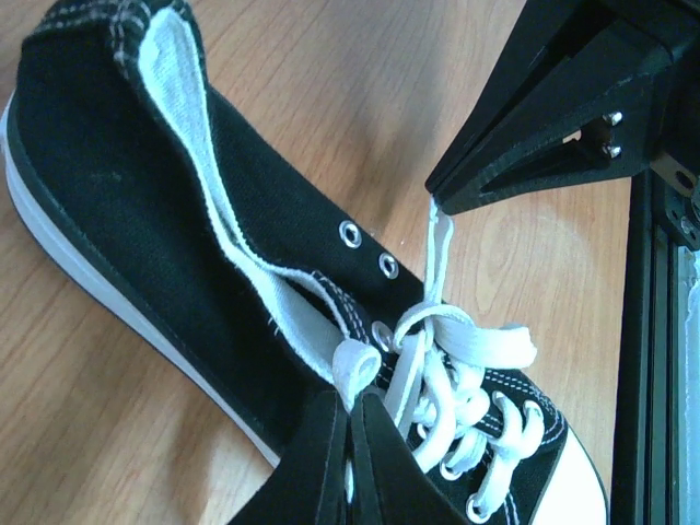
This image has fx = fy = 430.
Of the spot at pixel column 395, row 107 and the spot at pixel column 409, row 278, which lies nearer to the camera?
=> The spot at pixel column 409, row 278.
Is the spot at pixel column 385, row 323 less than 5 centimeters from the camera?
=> No.
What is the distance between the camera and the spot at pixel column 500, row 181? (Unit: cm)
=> Around 16.5 centimeters.
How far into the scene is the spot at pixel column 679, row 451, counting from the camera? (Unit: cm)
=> Around 29.9 centimeters.
